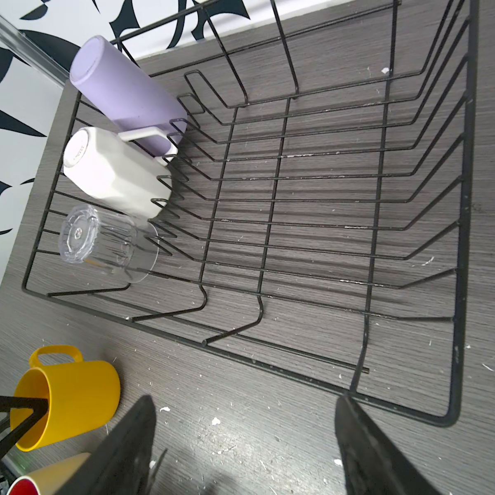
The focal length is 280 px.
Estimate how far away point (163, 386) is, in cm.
35.4
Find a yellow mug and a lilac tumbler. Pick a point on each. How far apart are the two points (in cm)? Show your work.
Yellow mug: pixel (81, 385), depth ~ 32.9 cm
Lilac tumbler: pixel (119, 88), depth ~ 31.4 cm
Difference in the image plane ~ 32.6 cm
Depth difference = 32.9 - 31.4 = 1.5 cm
Total distance = sqrt(difference in the image plane**2 + depth difference**2) = sqrt(32.6**2 + 1.5**2) = 32.6 cm
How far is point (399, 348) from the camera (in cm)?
25.1
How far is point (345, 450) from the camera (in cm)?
8.7
